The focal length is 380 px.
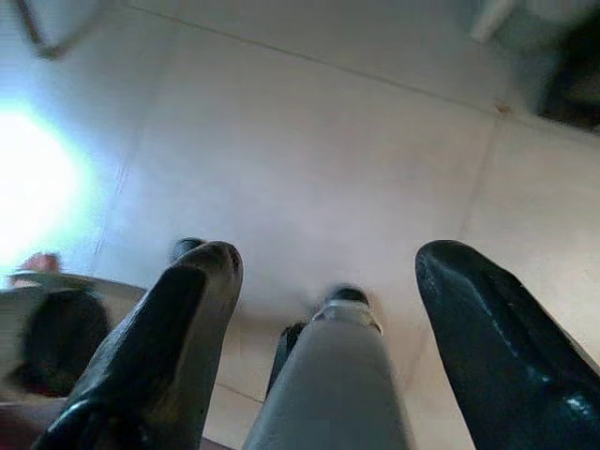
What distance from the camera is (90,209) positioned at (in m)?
0.674

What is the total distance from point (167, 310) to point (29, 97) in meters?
0.826

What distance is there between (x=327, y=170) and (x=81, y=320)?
419 millimetres

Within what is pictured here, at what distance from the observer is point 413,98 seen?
61.3 centimetres

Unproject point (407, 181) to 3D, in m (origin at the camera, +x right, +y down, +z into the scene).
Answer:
(0.175, -0.067, 0.612)

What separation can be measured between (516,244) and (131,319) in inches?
25.81

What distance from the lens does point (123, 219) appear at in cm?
66.4

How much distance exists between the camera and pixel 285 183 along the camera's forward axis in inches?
24.80

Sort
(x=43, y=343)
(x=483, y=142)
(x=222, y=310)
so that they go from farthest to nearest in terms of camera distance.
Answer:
(x=483, y=142) > (x=43, y=343) > (x=222, y=310)

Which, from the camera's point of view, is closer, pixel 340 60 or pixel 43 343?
pixel 43 343

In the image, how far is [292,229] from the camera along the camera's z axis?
0.630 metres

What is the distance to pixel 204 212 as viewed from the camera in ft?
2.113

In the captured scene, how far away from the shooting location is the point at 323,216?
2.048ft

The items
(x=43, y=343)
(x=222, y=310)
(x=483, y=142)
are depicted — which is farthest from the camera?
(x=483, y=142)

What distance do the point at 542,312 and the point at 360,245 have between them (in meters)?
0.557

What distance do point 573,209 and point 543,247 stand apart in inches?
3.02

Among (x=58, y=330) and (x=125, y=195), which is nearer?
(x=58, y=330)

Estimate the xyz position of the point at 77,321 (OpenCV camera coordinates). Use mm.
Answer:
(-183, 81, 312)

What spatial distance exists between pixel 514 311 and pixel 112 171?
714 mm

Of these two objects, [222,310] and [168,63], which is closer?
[222,310]

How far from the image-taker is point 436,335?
94mm

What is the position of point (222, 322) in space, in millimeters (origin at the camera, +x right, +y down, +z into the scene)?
(-18, 23, 88)

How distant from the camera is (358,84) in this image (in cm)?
61.9
